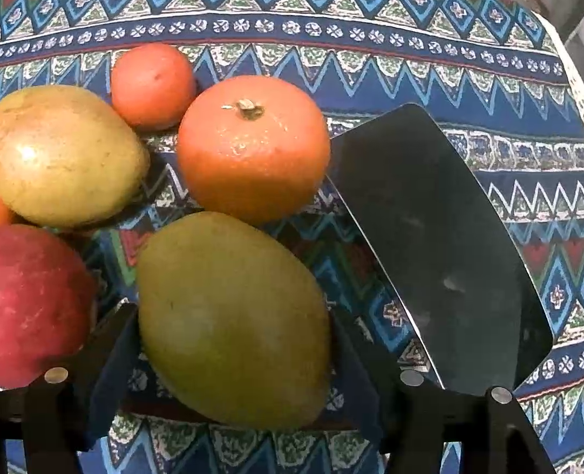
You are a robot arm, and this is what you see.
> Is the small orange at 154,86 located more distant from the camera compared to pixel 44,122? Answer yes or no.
yes
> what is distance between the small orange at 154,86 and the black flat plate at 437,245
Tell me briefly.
14.8 cm
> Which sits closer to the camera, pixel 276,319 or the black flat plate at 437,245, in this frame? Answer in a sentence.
Pixel 276,319 sits closer.
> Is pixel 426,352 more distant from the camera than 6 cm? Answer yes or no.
yes
